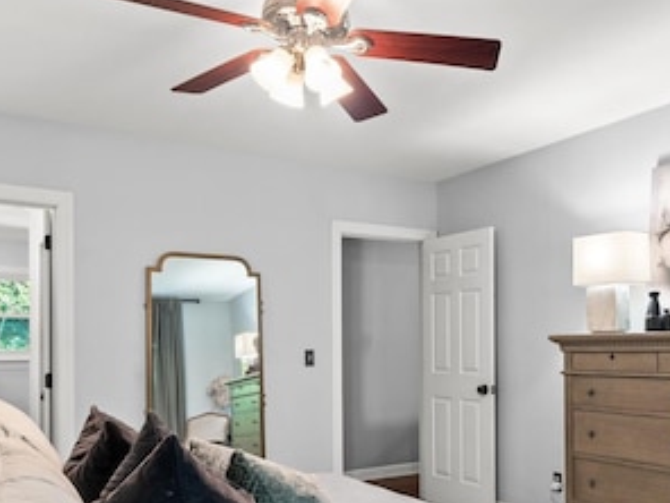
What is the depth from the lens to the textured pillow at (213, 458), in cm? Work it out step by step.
Opposite edges: (186, 445), (232, 458)
True size across the line of sight: about 11.5 cm
Apparent size = sqrt((232 - 186)^2 + (458 - 445)^2) = 48 px
Focal length: about 680 px
Distance from the camera = focal length * true size / apparent size = 680 * 11.5 / 48 = 162.9 cm
